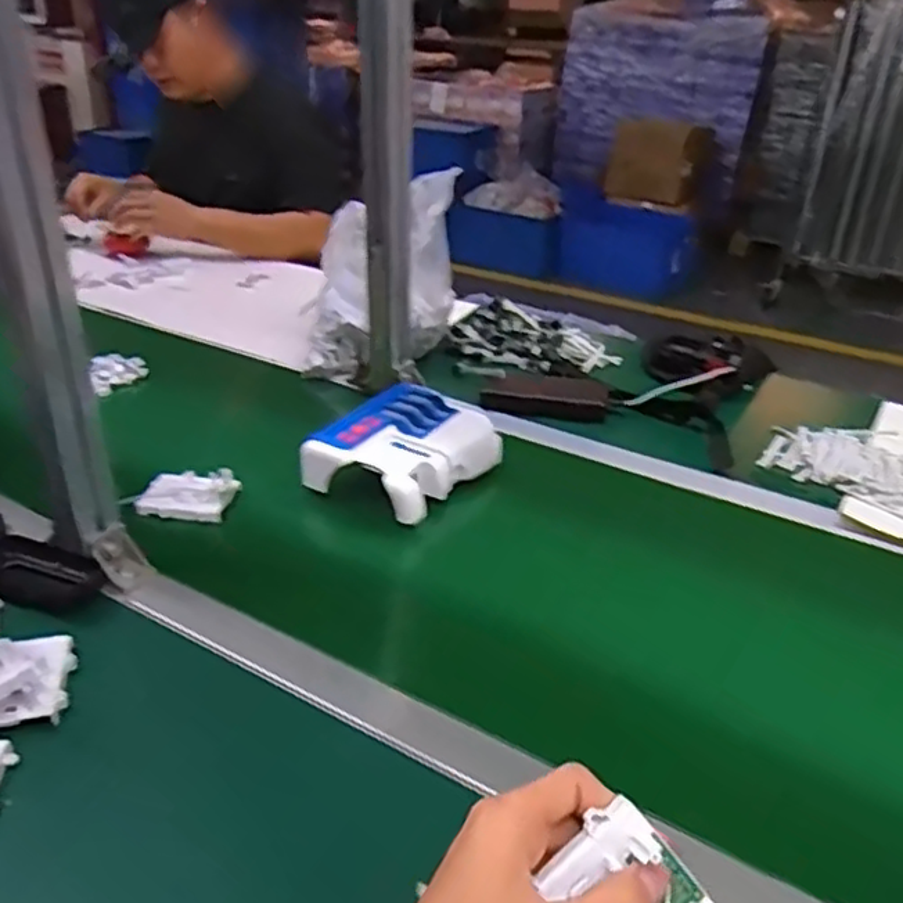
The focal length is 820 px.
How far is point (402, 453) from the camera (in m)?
0.841
